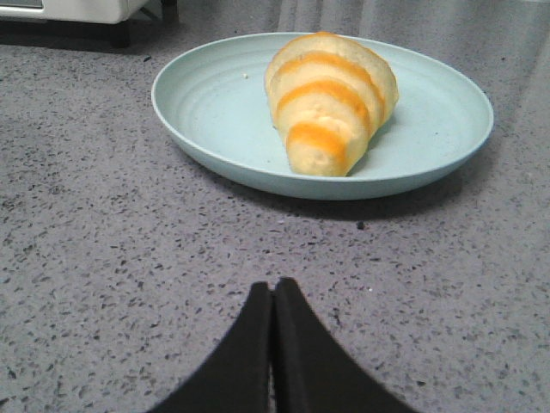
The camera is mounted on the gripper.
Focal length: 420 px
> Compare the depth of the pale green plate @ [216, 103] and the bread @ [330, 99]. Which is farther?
pale green plate
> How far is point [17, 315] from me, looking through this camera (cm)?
15.5
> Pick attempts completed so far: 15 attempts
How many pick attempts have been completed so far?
15 attempts
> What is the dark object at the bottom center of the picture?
It is the tip of the black gripper.
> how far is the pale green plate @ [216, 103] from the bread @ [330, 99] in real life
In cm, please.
9.5
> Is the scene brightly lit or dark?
Brightly lit
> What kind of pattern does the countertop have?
Speckled, with light and dark flecks
